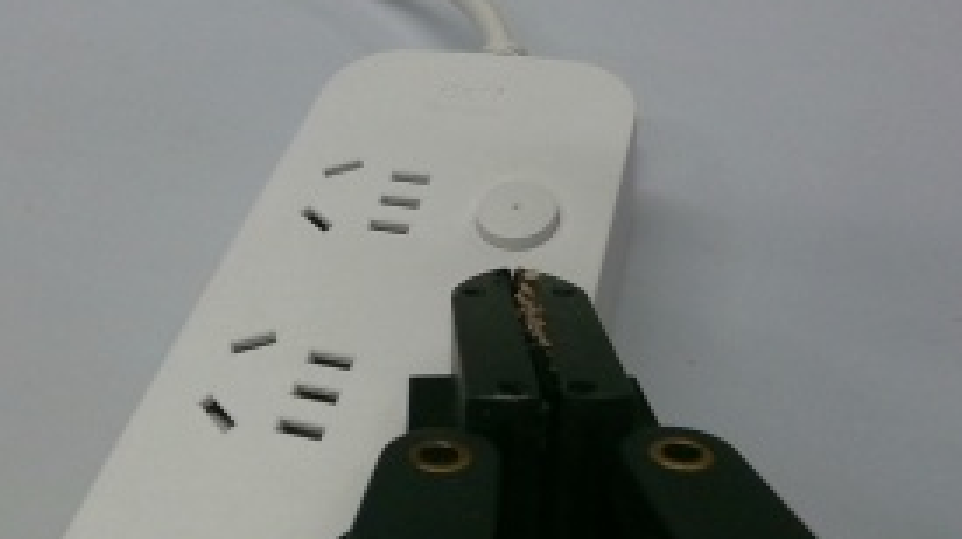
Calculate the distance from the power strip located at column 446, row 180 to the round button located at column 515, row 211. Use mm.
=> The distance is about 17 mm.
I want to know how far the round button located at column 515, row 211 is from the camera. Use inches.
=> It's about 5.2 in away.
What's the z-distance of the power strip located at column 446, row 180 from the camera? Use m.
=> Somewhere near 0.142 m.
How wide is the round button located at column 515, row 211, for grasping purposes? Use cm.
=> The round button located at column 515, row 211: about 1.4 cm.
